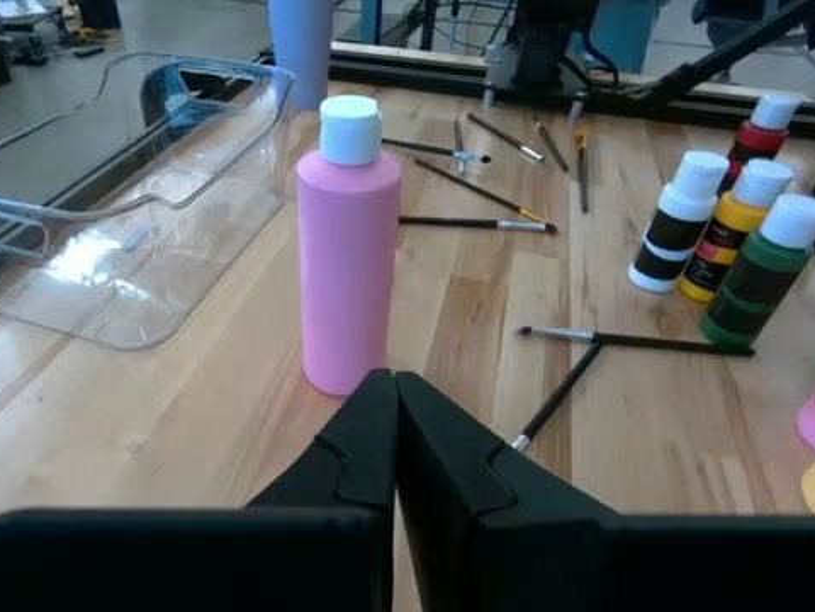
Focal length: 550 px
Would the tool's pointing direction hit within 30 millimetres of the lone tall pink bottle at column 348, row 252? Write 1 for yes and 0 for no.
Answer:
1
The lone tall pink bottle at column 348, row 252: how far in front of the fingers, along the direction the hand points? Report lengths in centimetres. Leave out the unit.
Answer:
15.8
